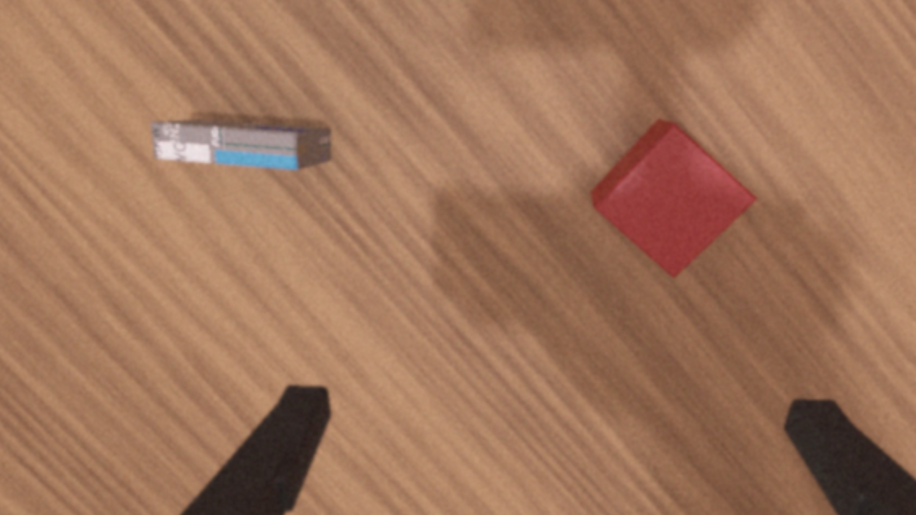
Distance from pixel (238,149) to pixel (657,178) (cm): 14.2 centimeters
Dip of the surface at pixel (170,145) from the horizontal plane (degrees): 0°
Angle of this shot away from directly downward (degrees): 19°
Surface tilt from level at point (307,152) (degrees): 90°
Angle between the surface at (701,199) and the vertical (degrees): 90°
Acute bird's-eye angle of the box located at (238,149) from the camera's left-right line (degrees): 3°
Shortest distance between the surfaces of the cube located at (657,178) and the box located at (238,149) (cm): 10.2 centimeters
